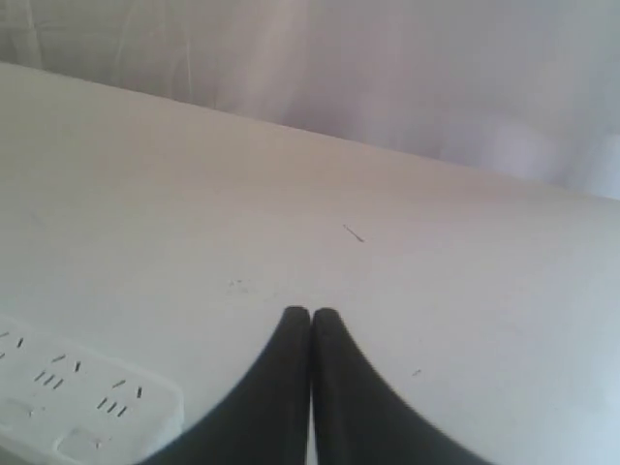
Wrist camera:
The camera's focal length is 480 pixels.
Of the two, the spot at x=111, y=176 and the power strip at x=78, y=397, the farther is the spot at x=111, y=176.
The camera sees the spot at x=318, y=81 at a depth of 0.708 m.
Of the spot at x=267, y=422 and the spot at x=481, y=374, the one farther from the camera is the spot at x=481, y=374.
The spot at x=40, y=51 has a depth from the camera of 0.892 m.
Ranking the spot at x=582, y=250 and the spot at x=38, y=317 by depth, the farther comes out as the spot at x=582, y=250.
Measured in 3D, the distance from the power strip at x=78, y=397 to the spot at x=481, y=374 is 0.276 m.
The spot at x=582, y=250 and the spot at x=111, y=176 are 0.519 m apart.
